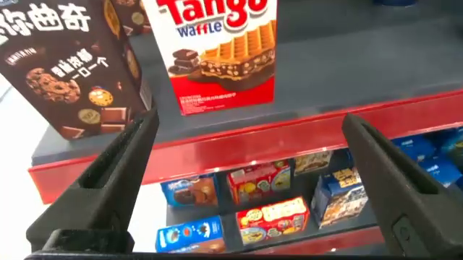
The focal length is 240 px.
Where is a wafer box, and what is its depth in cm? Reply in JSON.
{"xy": [215, 35], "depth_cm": 17.6}
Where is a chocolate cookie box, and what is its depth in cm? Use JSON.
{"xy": [69, 66], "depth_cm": 17.1}
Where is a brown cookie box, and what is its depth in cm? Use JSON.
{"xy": [132, 11], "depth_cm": 34.2}
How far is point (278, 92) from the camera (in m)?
0.242
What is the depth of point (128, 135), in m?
0.102
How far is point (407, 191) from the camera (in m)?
0.078
